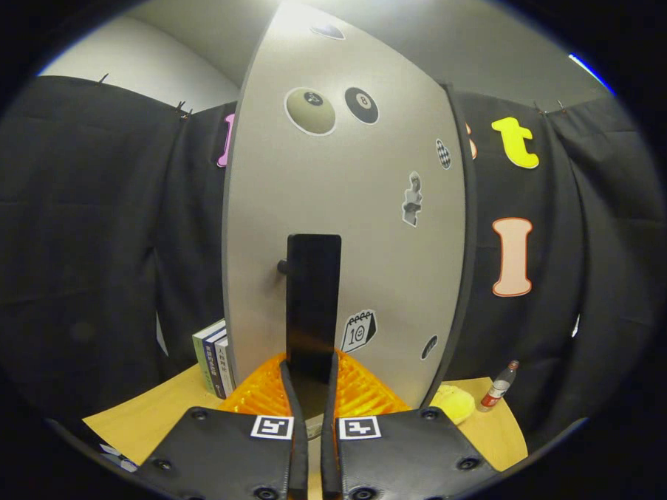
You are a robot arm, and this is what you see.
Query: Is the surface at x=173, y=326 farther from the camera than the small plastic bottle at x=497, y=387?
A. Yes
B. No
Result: A
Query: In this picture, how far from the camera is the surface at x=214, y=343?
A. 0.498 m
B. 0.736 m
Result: A
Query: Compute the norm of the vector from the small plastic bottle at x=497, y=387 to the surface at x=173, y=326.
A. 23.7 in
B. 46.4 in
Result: B
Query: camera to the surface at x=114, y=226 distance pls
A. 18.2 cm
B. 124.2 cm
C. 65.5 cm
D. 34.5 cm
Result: C
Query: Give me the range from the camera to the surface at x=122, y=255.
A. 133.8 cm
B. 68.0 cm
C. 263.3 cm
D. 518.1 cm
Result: B
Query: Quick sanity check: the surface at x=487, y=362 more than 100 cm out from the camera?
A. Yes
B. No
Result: B
